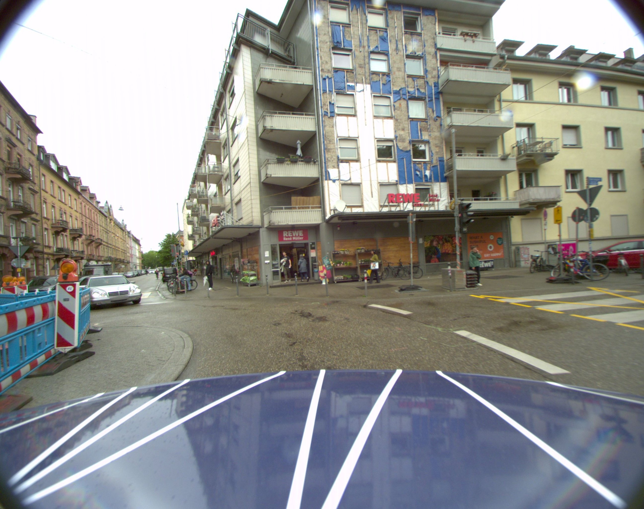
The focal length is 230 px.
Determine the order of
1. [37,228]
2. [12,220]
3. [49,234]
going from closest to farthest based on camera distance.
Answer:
[12,220], [37,228], [49,234]

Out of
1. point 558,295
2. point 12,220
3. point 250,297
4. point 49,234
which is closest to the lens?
point 558,295

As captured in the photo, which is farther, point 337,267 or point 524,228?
point 524,228

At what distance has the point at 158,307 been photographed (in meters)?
10.0

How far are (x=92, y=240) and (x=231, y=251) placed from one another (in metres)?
40.8

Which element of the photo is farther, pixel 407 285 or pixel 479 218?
pixel 479 218

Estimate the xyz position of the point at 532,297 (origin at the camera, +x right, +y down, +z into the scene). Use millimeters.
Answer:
(6814, 1320, 7364)

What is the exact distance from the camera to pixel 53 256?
93.8ft

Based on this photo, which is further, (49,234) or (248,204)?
(49,234)

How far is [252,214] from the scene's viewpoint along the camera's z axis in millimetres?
13237

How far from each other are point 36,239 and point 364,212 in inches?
1268

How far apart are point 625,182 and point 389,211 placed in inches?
812

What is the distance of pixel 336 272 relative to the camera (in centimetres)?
1307

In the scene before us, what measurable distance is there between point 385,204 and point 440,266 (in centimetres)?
525

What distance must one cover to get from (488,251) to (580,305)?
31.6ft

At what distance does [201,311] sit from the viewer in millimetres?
8314

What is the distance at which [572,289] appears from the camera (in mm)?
8273

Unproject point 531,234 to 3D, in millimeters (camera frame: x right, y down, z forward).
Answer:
(14372, -1514, 15603)

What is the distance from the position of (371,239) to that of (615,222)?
19493 millimetres

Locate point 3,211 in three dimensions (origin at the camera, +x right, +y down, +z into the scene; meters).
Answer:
(-28.06, -4.01, 19.81)

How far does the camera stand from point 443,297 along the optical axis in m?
7.96

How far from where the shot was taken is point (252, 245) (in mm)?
14671

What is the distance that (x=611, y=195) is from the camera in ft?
55.7
